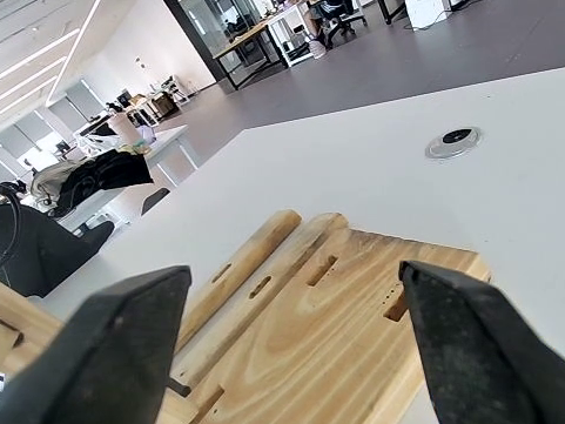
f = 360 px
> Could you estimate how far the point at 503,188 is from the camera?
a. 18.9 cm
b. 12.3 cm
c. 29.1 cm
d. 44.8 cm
c
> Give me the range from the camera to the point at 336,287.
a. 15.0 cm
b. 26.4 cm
b
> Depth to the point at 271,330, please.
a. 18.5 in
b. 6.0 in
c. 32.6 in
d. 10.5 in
d
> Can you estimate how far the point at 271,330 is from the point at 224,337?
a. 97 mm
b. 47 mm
b
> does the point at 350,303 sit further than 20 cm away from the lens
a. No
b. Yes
b
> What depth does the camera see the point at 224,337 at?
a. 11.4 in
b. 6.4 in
a
